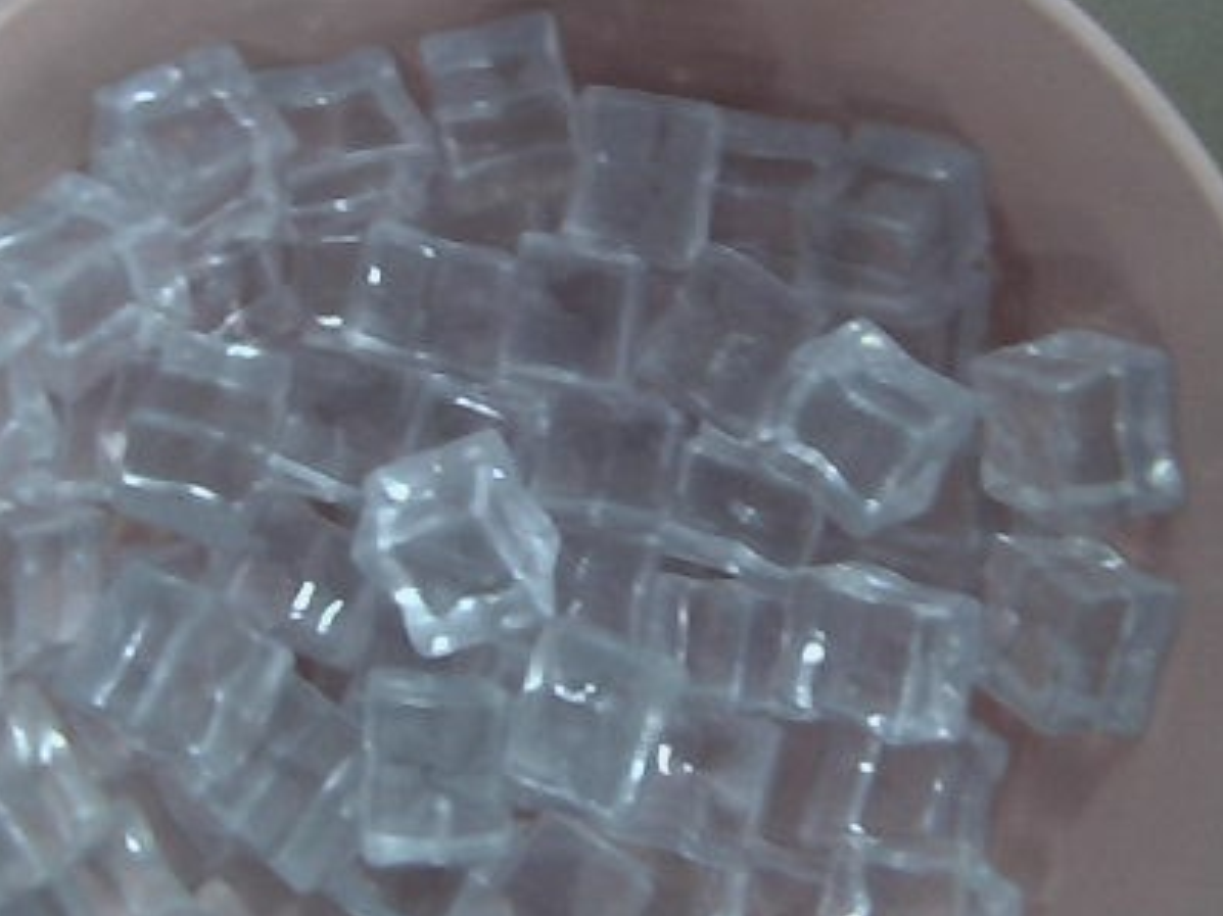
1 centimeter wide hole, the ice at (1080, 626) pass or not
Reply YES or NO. NO
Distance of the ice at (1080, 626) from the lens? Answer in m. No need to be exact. 0.21 meters or so.
